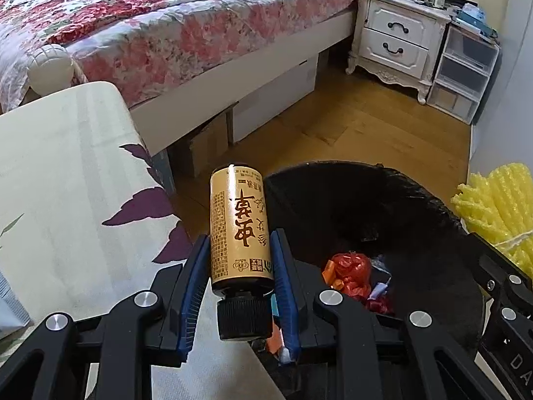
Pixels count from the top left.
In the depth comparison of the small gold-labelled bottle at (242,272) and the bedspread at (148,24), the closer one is the small gold-labelled bottle.
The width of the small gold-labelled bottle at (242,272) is 2.1 cm.
